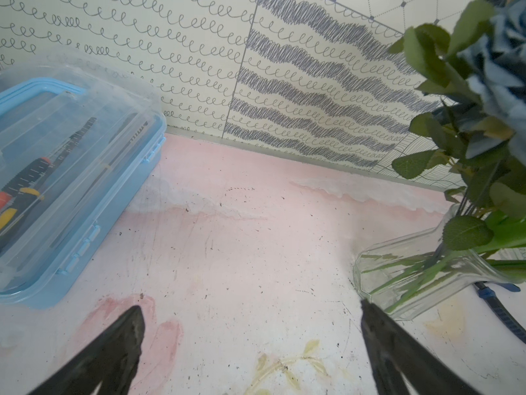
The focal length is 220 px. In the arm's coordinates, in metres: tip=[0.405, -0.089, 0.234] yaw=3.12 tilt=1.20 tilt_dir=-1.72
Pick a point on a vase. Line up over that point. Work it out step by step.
Vase: pixel (419, 273)
Spot straight below the gripper: (195, 365)
Offset right in the image ≈ 0.273 m
Offset up in the image ≈ 0.091 m
Image right, in the arm's axes = (cos(yaw), sin(yaw)) = (cos(3.12), sin(3.12)) = (-1.000, 0.022)
Image up, in the arm's axes = (-sin(yaw), cos(yaw)) = (-0.022, -1.000)
Move = offset right · image right + offset up · image up = 0.273 · (-1.000, 0.022) + 0.091 · (-0.022, -1.000) = (-0.275, -0.085) m
Target = tip + move = (0.405, -0.089) + (-0.275, -0.085) = (0.130, -0.174) m
Length of the move = √((-0.275)² + (-0.085)²) = 0.288 m
Lined up already (within 0.02 m)? 0.288 ≥ 0.02, so no
